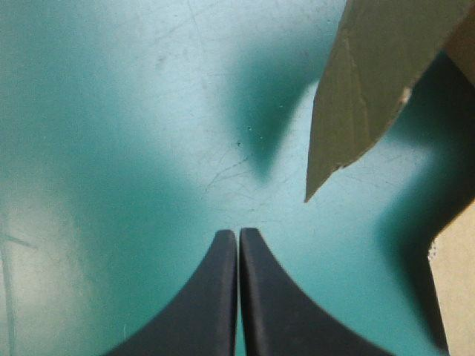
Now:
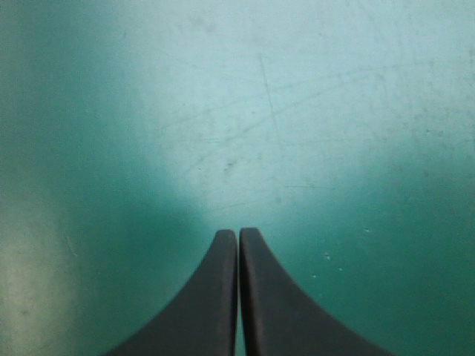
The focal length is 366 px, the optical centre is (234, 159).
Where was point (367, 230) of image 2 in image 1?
[282, 105]
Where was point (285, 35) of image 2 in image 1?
out of view
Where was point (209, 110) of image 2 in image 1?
[138, 16]
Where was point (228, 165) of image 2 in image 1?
[159, 60]
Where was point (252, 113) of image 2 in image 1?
[175, 16]
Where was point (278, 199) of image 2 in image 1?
[205, 85]
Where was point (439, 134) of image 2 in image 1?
[338, 22]
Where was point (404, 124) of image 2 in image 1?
[307, 17]
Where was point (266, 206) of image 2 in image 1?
[195, 92]
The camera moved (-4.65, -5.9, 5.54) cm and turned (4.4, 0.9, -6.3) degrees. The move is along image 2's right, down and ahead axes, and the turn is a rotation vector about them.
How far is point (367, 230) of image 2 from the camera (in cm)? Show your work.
Match in image 1: (282, 105)
Lens distortion: small
Corrected for the turn = (282, 105) rotated by (-4.4, -0.9, 6.3) degrees = (280, 139)
Parallax in y = 139 − 230 = -91 px
Pixels from centre = 139 − 159 = -20 px
Depth = (focal length × move down − pixels from centre × move ahead) ÷ parallax = (366 × (-5.9) − (-20) × 5.54) ÷ (-91) = (-2159.4 − (-110.8)) ÷ (-91) = -2048.6 ÷ (-91) = 22.5 cm
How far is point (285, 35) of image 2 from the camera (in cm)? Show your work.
Match in image 1: out of view, so can't triangulate
Estimated depth ≈ 22.2 cm
